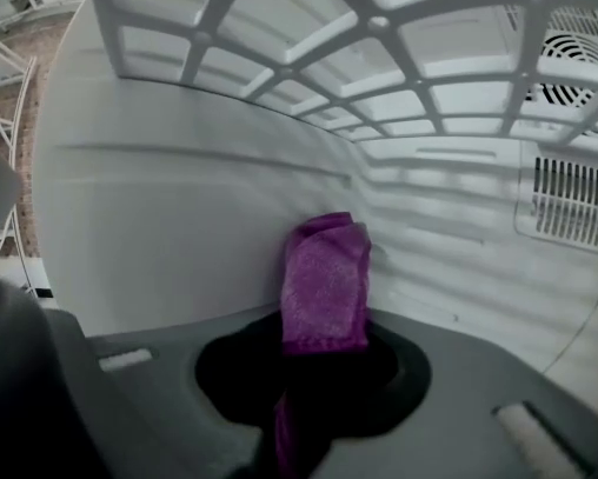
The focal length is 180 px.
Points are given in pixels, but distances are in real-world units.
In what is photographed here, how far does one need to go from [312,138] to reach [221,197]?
0.065 m

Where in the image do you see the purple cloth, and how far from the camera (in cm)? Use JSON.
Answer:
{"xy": [327, 279], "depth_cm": 8.2}

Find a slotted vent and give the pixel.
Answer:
[575,200]

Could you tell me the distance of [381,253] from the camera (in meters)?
0.138

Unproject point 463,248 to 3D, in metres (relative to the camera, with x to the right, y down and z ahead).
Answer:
(0.110, 0.010, 0.092)

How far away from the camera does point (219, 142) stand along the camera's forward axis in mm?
70

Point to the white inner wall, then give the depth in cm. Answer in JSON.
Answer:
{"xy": [168, 200], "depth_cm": 6.6}

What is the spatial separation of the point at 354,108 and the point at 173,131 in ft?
0.268

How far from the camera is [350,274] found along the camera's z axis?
0.274 feet

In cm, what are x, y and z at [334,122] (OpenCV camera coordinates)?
(2.1, -7.1, 9.3)

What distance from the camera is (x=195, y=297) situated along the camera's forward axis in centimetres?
8.1

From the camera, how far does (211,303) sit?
9.1 cm

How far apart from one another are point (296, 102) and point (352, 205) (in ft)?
0.287

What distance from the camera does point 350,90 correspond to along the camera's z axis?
0.055 m

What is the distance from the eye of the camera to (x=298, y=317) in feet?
0.262

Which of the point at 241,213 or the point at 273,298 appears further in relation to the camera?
the point at 273,298

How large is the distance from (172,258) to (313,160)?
94 millimetres

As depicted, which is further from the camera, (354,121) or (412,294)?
(412,294)

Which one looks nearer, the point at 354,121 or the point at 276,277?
the point at 354,121

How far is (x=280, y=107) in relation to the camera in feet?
0.253
